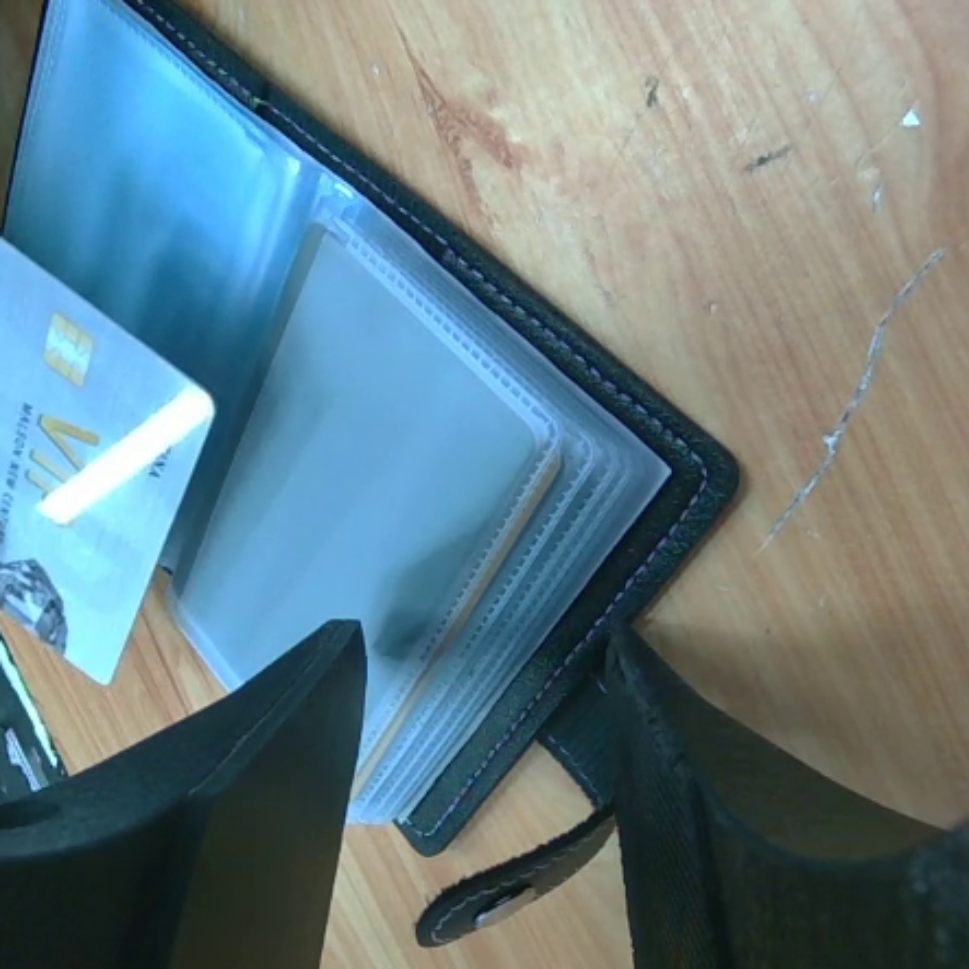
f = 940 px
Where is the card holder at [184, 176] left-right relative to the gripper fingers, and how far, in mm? Left: 52 mm
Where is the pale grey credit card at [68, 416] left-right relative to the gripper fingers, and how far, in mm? Left: 72 mm
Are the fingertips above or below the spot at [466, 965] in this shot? Above
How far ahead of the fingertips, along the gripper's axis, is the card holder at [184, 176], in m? 0.069 m
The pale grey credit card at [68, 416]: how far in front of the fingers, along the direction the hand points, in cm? 3.8 cm
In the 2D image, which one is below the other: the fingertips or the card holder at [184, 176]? The fingertips
